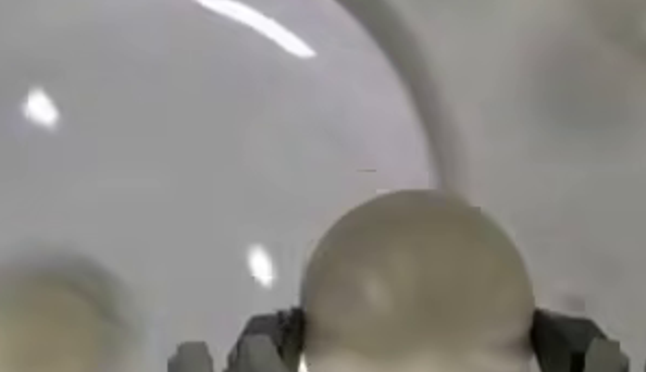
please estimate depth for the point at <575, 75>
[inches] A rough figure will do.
Roughly 16 in.
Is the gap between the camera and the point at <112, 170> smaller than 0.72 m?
yes
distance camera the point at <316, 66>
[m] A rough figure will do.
Close to 0.37 m.
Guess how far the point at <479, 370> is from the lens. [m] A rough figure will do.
It's roughly 0.21 m from the lens.
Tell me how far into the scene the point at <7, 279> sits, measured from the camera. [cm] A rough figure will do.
Estimated at 37 cm.
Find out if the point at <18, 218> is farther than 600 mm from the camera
no
